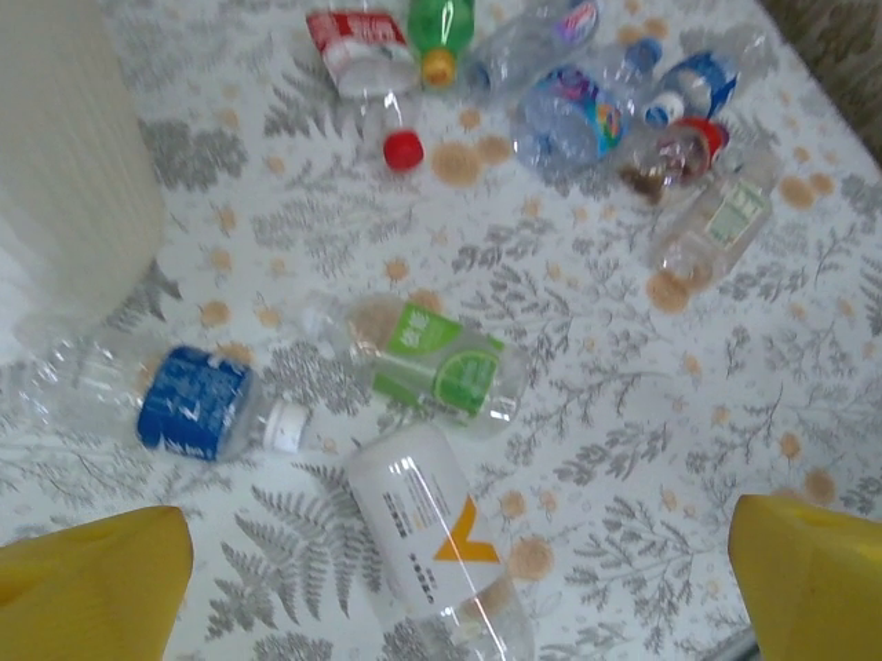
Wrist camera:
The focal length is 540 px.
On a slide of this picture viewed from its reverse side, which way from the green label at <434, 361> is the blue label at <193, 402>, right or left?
Right.
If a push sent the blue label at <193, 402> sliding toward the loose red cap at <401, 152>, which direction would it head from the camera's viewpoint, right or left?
Right.
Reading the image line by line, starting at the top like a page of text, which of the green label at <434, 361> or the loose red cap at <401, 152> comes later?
The green label.
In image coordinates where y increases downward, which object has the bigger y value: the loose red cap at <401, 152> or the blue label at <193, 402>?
The blue label.
